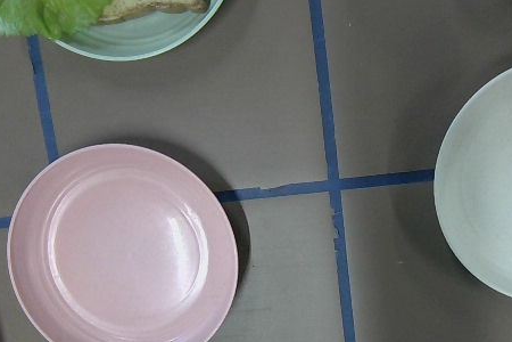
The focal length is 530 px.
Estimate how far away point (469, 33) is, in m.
0.436
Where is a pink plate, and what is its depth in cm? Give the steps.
Location: (123, 253)
Edge pixels: (8, 258), (237, 258)
Size in the image = 237 - 8 = 229 px
True size ≈ 20.1 cm
Depth = focal length * true size / size in the image = 530 * 20.1 / 229 = 46.5 cm
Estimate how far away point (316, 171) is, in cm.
46.0
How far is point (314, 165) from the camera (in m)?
0.459
